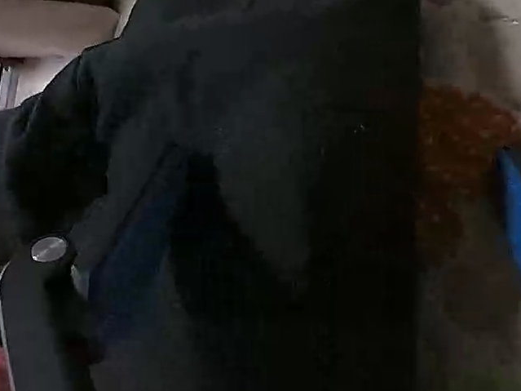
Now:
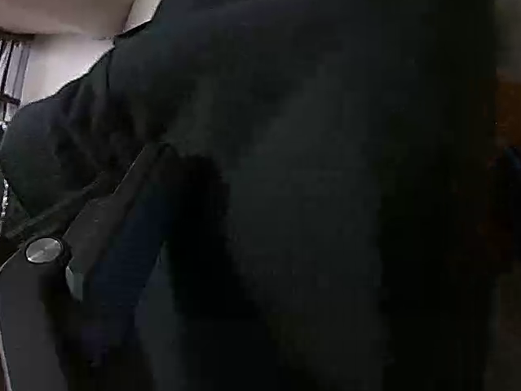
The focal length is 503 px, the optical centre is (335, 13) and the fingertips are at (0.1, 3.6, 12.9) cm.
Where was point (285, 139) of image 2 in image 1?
[237, 147]
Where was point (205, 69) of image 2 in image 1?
[160, 82]
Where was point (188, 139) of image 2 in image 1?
[148, 145]
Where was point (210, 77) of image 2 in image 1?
[165, 88]
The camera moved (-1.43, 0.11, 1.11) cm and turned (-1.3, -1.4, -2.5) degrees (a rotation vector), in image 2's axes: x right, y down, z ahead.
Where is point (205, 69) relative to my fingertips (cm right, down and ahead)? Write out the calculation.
Match in image 1: (160, 82)
Lens distortion: too large to triangulate
Estimated depth ≈ 12.8 cm
Right of the camera = (x - centre x) * depth / focal length = (205 - 335) * 12.8 / 503 = -3.3 cm
Down from the camera = (y - centre y) * depth / focal length = (69 - 13) * 12.8 / 503 = 1.4 cm
From the fingertips = (right, down, depth) - fingertips = (-3.3, 1.4, 12.8) - (0.1, 3.6, 12.9) = (-3.4, -2.2, -0.1) cm
Between the fingers? no
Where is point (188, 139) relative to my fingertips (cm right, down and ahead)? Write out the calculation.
Match in image 1: (148, 145)
Lens distortion: too large to triangulate
Estimated depth ≈ 12.5 cm
Right of the camera ≈ -3.9 cm
Down from the camera ≈ 3.3 cm
From the fingertips = (right, down, depth) - fingertips = (-3.9, 3.3, 12.5) - (0.1, 3.6, 12.9) = (-4.0, -0.3, -0.4) cm
Between the fingers? maybe
